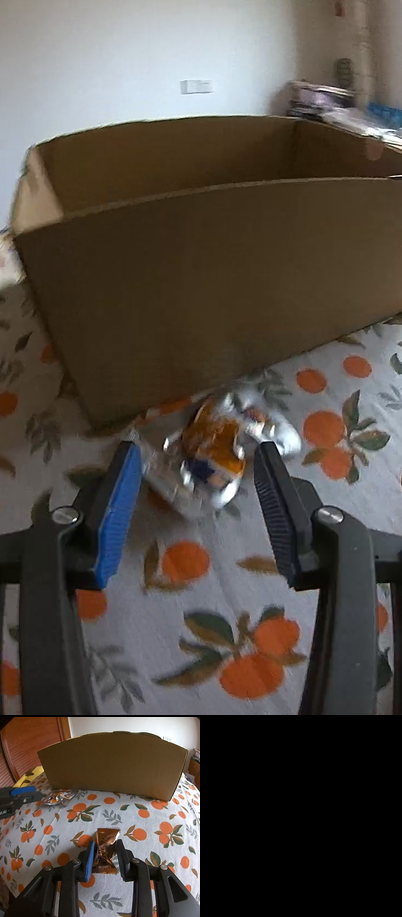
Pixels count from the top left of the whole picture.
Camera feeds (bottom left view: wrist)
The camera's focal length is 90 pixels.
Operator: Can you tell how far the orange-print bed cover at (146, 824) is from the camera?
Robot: Roughly 13.8cm.
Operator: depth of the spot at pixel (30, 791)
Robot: Maybe 15.9cm.
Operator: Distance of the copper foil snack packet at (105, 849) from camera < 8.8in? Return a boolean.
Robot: True
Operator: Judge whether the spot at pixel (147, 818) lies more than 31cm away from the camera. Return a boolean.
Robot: False
